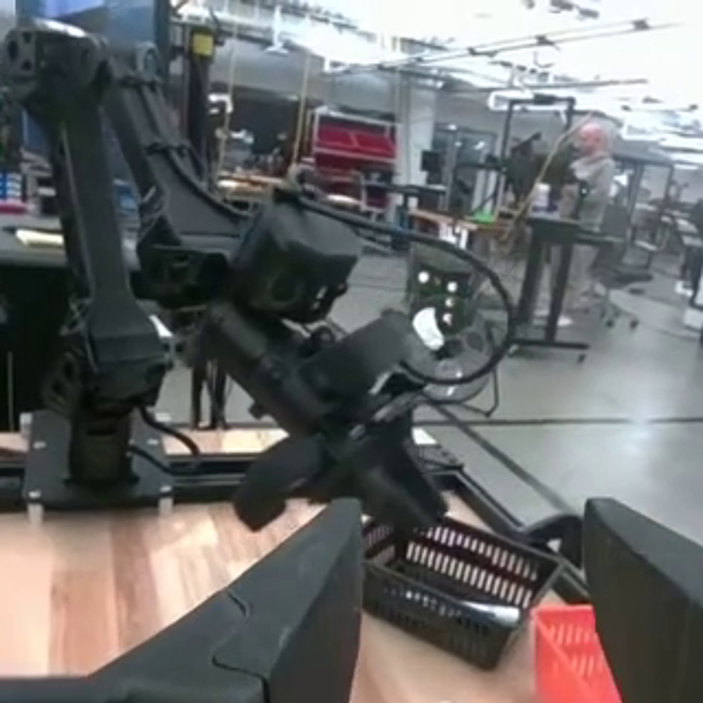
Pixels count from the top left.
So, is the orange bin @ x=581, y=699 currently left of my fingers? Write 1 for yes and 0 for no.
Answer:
0
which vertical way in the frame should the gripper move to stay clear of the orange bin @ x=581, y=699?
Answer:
up
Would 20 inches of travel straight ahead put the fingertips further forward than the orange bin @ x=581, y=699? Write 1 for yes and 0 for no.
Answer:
1
